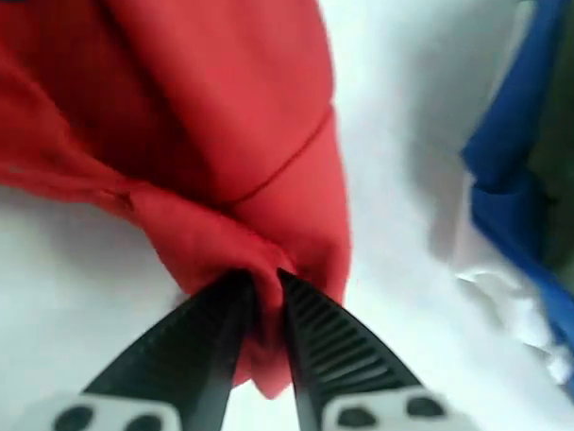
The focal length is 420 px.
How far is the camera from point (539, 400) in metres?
0.18

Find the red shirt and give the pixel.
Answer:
(195, 104)

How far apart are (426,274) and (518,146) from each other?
58 mm

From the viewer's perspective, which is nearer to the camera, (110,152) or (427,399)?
(427,399)

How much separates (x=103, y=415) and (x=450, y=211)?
14.4cm

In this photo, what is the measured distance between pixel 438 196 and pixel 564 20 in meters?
0.08

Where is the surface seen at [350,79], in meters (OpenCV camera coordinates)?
(0.024, -0.051, 0.161)

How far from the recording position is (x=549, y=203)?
4.96 inches

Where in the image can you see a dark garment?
(557,142)

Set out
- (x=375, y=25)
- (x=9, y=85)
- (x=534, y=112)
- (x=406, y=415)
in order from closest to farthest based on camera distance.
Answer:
(x=406, y=415) < (x=9, y=85) < (x=534, y=112) < (x=375, y=25)

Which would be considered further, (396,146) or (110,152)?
(396,146)

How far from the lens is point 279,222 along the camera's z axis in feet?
0.42

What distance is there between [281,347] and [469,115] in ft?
0.40

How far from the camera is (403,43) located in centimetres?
16.8

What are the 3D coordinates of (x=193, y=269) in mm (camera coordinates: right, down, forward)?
(-28, 16, 126)

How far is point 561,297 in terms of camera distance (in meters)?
0.13

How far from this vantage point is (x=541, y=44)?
156 mm

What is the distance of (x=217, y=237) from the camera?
0.12m

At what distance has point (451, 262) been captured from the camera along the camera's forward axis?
171 millimetres
